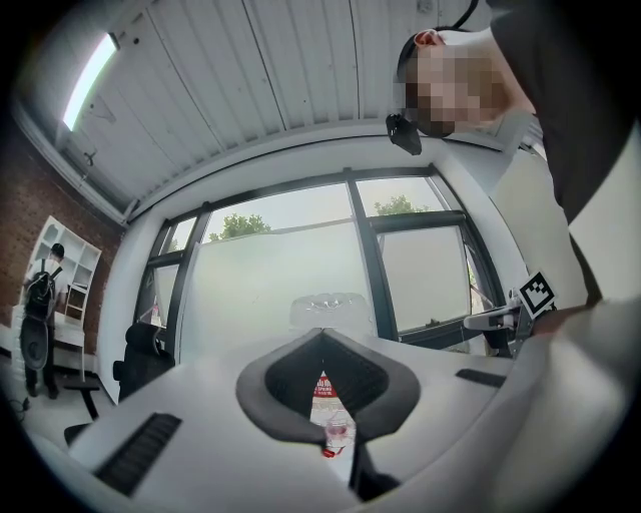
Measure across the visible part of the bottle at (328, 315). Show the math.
Real size ≈ 21.7 cm
Edge pixels: (289, 315), (371, 315)
Apparent size = 371 − 289 = 82 px
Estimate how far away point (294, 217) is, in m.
1.301
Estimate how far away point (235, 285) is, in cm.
109.4
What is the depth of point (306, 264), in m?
1.068
